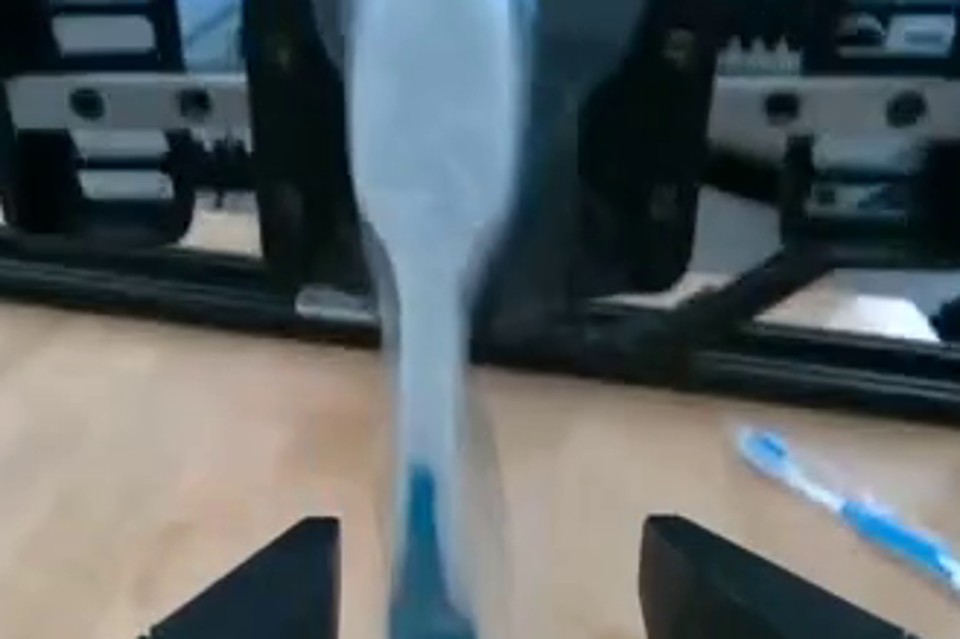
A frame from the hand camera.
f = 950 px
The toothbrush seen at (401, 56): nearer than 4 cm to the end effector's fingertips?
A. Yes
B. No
B. No
